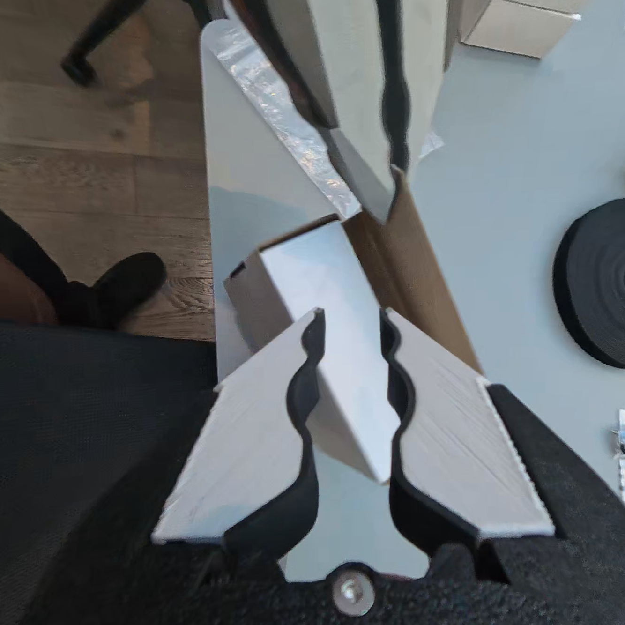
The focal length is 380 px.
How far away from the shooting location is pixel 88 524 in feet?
0.216

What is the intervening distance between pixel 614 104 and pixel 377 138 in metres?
0.474

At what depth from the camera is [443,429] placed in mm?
78

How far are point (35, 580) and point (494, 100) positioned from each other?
533mm

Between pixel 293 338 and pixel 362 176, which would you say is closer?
pixel 293 338

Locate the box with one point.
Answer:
[325, 306]

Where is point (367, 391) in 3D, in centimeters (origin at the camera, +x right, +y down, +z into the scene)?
(3.3, 4.6, 20.7)

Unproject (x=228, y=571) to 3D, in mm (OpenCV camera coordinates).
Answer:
(-13, 44, 61)

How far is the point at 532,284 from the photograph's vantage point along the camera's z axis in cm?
38.3

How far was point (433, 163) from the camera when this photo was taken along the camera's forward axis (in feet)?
1.279

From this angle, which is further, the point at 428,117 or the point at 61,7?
the point at 61,7

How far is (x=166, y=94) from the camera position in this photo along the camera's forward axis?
1.163m

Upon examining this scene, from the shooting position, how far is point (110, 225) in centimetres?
108.1

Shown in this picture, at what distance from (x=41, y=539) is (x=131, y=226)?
101.9 cm

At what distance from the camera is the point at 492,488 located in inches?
2.51

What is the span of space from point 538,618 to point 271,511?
0.141 feet

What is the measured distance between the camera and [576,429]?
0.361m

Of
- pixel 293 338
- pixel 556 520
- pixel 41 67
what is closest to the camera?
pixel 556 520
